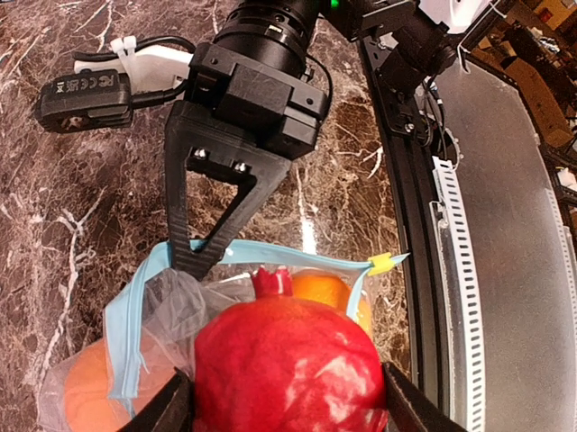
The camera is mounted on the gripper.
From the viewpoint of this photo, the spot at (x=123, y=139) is 0.282 meters away.
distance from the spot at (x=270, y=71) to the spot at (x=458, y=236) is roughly 0.345 meters
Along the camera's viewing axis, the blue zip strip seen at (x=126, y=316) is 0.121 meters out.
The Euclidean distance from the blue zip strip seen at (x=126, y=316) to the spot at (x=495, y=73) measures 0.894 meters.
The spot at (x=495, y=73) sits 0.607 meters from the camera.
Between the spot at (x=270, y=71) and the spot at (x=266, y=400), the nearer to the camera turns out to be the spot at (x=266, y=400).
